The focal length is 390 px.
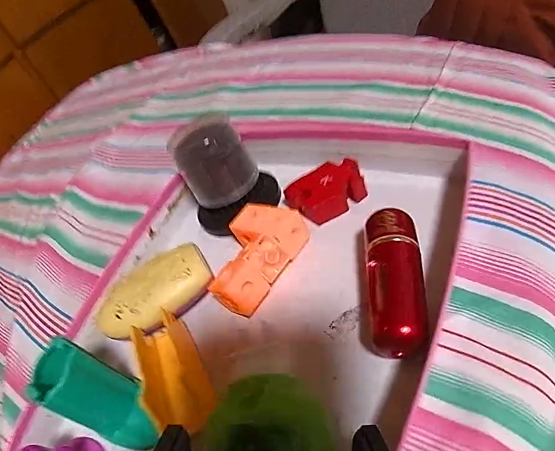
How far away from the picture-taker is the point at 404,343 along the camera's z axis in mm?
146

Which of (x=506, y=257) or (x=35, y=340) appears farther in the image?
(x=35, y=340)

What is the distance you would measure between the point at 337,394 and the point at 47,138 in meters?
0.649

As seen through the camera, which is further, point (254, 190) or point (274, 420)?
point (254, 190)

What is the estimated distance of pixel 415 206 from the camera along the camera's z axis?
21.7cm

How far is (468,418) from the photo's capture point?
131mm

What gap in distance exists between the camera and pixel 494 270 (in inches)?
6.88

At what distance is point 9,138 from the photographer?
2.438ft

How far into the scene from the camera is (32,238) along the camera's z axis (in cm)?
36.7

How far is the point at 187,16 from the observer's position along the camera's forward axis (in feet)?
3.783

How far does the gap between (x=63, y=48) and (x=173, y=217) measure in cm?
87.0

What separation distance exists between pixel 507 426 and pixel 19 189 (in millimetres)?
613

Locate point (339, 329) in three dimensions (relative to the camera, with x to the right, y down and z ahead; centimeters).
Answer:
(3.0, 4.9, 17.9)

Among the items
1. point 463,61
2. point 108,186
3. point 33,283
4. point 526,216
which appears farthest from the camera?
point 108,186

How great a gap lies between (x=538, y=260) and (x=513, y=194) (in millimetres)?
48

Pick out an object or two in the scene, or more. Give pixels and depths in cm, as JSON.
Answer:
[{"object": "shiny red capsule", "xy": [393, 286], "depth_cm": 15.7}, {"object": "dark cylinder", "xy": [215, 164], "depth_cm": 22.5}, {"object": "tray", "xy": [323, 279], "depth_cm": 20.2}, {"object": "orange cubes", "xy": [260, 260], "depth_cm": 19.9}, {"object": "red block", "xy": [327, 190], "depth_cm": 22.6}]

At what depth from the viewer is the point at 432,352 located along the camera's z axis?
5.60 inches

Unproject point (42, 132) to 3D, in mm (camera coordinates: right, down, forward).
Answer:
(-430, -203, 629)
